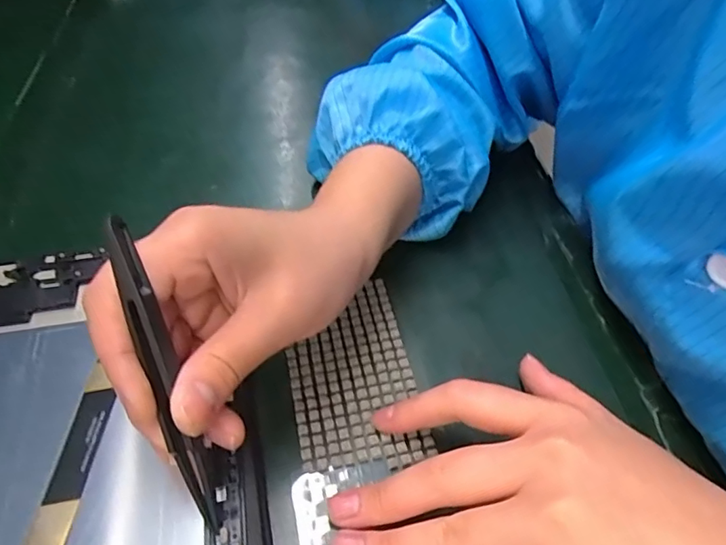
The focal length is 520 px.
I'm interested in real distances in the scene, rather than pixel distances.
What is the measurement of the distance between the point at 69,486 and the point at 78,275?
0.364 feet

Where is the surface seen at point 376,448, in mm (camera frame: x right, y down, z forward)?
(6, 77, 225)

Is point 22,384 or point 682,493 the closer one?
point 682,493

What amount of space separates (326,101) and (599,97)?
14.5 centimetres

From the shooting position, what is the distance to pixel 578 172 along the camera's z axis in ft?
1.023

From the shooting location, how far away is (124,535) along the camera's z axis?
0.181m

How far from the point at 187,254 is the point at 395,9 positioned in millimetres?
515

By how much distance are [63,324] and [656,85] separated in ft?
0.989

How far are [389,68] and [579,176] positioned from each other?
0.425 feet

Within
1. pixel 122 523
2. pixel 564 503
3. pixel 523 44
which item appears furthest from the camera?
pixel 523 44

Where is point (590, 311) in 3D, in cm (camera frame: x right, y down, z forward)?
(12.2, 2.1, 27.9)

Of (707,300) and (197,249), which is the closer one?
(197,249)

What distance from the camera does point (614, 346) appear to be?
263mm

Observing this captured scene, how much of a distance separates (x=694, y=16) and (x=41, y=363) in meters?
0.314

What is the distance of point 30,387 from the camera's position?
0.223 m

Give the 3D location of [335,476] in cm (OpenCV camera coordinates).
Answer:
(-1.2, 8.7, 21.9)

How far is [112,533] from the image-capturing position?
18.2cm

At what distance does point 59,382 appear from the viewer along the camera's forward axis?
224 mm

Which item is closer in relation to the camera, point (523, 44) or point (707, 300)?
point (707, 300)

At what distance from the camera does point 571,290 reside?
11.39 inches

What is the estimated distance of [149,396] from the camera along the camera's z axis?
6.45 inches

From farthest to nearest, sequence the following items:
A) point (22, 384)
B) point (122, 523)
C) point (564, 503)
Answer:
point (22, 384) → point (122, 523) → point (564, 503)

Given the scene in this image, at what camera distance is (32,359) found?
230mm
